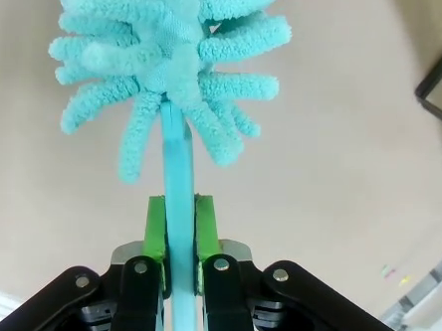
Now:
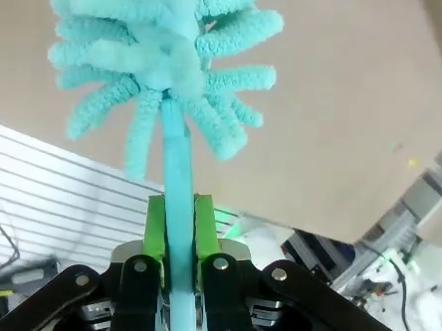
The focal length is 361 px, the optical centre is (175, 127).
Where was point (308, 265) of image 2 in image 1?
out of view
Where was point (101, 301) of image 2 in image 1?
on the gripper
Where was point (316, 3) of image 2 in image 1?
[314, 155]
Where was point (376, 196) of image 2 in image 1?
hidden
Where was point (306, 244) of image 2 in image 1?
hidden
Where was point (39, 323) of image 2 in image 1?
on the gripper
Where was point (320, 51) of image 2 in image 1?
[312, 203]
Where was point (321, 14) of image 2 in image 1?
[319, 166]
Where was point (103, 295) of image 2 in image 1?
on the gripper
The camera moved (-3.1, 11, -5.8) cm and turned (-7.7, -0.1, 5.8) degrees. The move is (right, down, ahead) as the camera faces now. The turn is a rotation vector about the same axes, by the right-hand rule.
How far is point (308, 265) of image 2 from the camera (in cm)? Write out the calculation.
In image 1: out of view, so can't triangulate
Depth ≈ 179.4 cm
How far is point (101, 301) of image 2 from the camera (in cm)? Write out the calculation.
In image 1: it moves with the camera, so can't triangulate
Depth ≈ 9.5 cm
